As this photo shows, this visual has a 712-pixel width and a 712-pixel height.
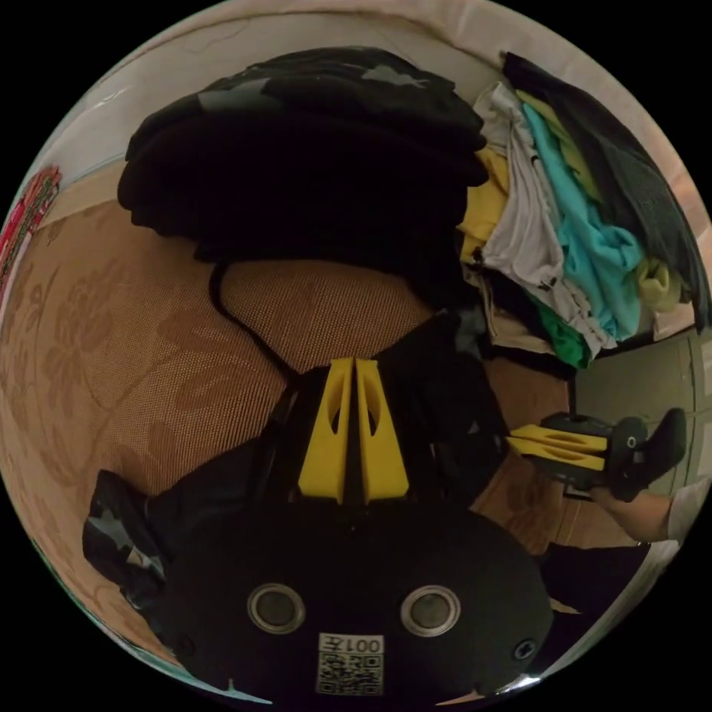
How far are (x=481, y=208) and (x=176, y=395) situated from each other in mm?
414

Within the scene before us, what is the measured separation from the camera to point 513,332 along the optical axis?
0.978 feet

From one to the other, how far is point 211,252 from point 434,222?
0.28 m

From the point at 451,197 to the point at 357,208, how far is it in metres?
0.11

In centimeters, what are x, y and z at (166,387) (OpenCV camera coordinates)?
(-21.5, 3.3, 18.5)

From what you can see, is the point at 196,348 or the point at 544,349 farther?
the point at 544,349

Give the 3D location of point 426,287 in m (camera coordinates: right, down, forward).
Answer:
(0.095, -0.093, 0.275)

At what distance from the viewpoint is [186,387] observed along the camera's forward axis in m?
0.19

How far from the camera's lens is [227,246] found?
222mm

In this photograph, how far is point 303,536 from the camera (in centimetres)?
4.2

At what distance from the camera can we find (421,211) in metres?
0.20

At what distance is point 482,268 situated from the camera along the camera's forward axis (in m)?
0.24

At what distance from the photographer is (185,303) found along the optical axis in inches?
8.37

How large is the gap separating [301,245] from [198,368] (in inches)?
7.32

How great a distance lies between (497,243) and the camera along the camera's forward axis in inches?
7.99

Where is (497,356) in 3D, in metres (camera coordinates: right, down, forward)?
(0.226, -0.001, 0.302)

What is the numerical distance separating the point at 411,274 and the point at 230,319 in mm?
235

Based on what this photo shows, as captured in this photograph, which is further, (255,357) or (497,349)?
(497,349)

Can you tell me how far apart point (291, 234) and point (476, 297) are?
0.26 m

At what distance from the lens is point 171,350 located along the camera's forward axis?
0.19 metres

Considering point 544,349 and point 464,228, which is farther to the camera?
point 544,349
